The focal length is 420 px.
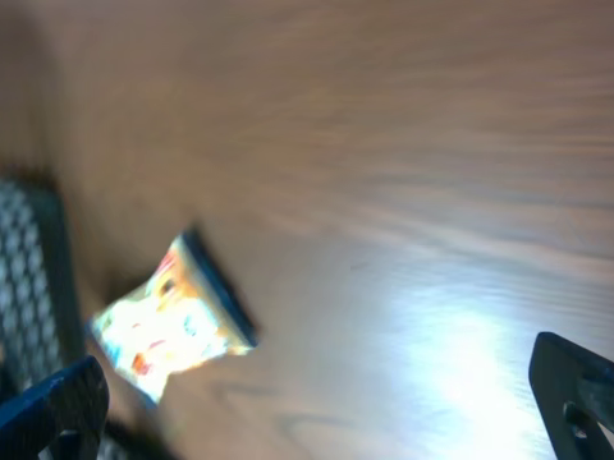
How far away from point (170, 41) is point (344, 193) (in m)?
0.226

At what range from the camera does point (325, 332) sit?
37.5 cm

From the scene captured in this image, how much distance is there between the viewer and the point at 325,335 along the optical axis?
37.6cm

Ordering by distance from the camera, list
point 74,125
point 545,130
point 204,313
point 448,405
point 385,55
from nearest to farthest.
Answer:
point 545,130 < point 385,55 < point 448,405 < point 204,313 < point 74,125

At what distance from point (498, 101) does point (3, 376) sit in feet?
2.082

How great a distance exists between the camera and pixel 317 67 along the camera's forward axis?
31.0 cm

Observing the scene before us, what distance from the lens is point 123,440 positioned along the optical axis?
653 mm

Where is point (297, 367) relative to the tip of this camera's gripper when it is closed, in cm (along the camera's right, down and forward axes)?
(-0.9, 10.0, 31.1)

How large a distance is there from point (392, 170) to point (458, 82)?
73 mm

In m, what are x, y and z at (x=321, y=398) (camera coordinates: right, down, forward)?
(0.014, 0.162, 0.399)

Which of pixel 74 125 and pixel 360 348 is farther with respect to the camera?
pixel 74 125

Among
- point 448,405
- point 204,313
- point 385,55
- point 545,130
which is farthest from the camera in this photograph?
point 204,313

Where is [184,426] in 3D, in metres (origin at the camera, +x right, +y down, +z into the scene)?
(-0.163, 0.262, 0.552)

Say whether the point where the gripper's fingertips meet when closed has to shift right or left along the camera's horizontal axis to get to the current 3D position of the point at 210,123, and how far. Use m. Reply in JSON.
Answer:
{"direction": "left", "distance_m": 0.090}

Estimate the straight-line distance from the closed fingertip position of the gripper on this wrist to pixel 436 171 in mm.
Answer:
219

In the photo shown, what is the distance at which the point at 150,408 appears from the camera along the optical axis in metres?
0.594

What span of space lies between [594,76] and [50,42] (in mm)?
564

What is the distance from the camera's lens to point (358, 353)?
36.0cm

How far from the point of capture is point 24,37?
53.1cm

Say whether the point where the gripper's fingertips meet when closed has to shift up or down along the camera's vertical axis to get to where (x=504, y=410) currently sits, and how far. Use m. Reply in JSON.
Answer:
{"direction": "down", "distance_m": 0.097}

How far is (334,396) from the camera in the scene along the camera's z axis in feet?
1.276

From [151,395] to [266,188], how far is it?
358 millimetres

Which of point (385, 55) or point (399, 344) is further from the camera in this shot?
point (399, 344)

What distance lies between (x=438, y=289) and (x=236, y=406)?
297 mm

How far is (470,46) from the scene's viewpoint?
250 mm

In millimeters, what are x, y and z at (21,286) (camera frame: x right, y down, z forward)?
(-375, 75, 540)

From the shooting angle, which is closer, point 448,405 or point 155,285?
point 448,405
